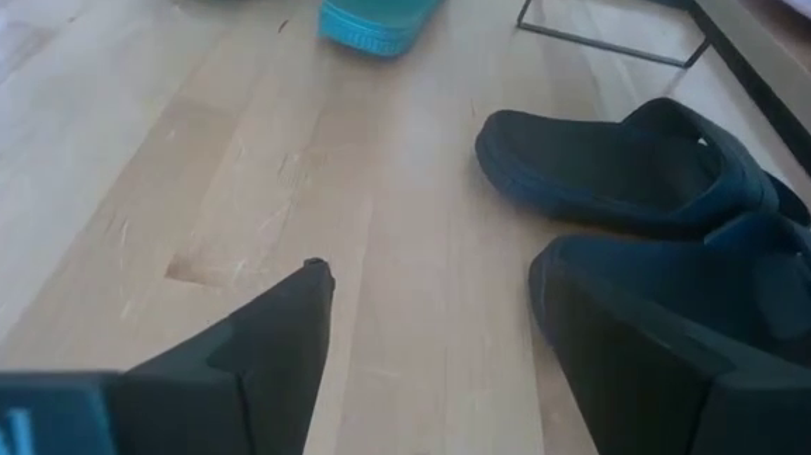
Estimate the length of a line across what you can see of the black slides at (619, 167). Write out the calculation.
Actual size ≈ 18.1 cm
Edges: (481, 167), (761, 167)
Size in pixels = 761 - 481 = 280 px
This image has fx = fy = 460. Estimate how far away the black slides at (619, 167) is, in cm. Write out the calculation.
Distance from the camera = focal length · actual size / size in pixels = 460 · 18.1 / 280 = 29.7 cm
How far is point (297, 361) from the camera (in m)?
0.081
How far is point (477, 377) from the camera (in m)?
0.222
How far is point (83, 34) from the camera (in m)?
0.324
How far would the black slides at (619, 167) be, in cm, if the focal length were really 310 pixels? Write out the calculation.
Distance from the camera = focal length · actual size / size in pixels = 310 · 18.1 / 280 = 20.0 cm
